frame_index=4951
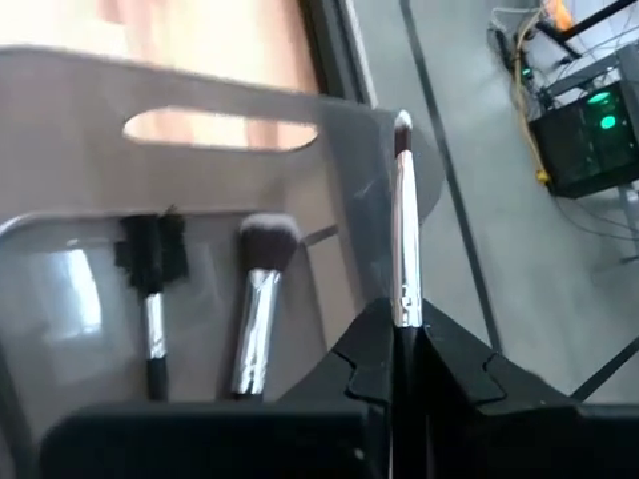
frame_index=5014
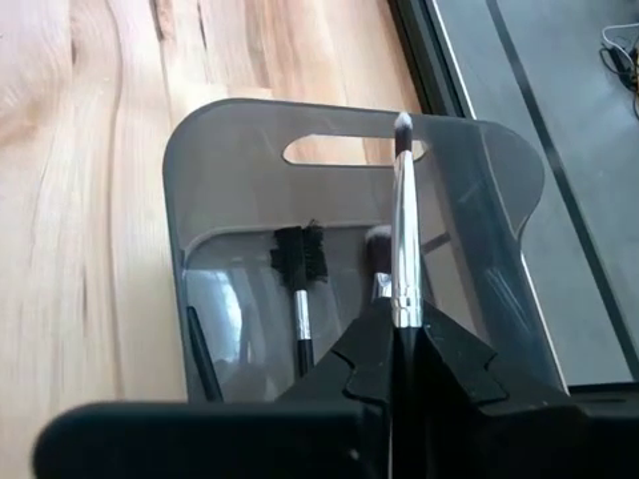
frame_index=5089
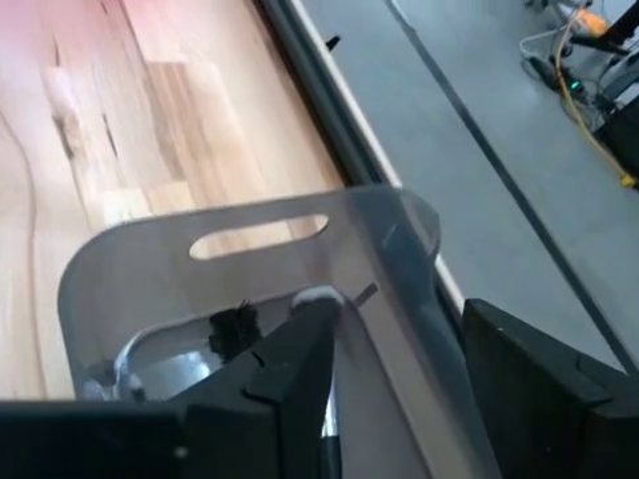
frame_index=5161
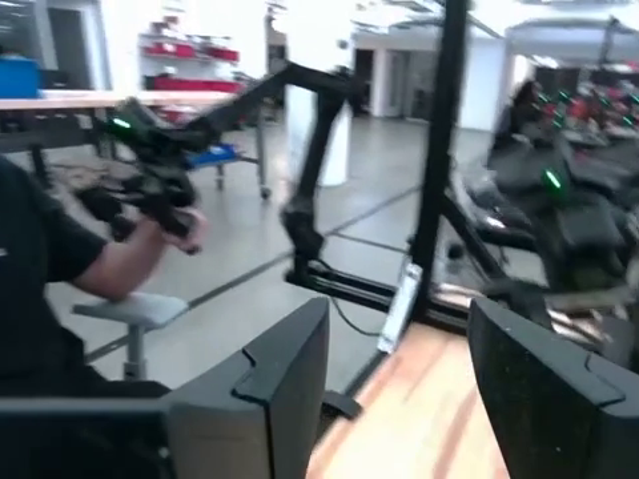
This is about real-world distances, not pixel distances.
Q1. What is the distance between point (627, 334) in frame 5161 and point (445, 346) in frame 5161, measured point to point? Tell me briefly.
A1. 31 centimetres or so.

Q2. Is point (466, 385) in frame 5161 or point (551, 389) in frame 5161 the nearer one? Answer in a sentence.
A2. Point (551, 389) in frame 5161 is nearer the lens.

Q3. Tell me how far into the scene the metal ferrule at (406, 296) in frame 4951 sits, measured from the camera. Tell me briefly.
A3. Depth: 9 centimetres.

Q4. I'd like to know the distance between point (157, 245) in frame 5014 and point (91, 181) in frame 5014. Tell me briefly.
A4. Looks like 4 centimetres.

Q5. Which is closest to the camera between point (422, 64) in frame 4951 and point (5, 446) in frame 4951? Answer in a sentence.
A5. Point (5, 446) in frame 4951 sits closer.

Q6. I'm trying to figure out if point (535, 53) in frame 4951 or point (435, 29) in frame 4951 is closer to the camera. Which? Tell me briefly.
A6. point (435, 29) in frame 4951

